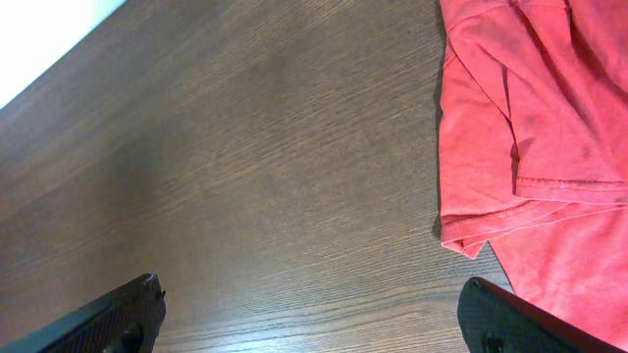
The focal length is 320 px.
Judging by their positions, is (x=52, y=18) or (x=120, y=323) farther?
(x=52, y=18)

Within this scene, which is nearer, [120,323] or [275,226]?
[120,323]

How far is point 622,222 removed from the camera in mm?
221

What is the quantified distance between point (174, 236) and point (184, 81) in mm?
179

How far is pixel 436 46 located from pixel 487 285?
22.6 cm

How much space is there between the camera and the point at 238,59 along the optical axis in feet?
1.06

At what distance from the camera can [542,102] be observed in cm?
22.6

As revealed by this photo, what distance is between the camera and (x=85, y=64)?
40.7cm

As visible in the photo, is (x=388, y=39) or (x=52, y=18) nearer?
(x=388, y=39)

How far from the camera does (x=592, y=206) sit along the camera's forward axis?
0.739 ft

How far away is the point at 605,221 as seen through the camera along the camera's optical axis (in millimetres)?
225

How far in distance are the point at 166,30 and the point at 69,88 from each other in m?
0.18

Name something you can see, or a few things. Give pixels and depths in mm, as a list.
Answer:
- red shirt [531,127]: 229 mm

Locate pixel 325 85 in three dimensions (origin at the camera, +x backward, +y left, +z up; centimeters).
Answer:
(-29.3, -1.3, 8.3)

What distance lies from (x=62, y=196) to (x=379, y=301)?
45.1cm

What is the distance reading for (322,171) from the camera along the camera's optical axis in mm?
301

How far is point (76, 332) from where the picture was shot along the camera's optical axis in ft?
0.20

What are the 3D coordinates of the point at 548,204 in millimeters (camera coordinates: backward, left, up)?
(-231, -174, -21)
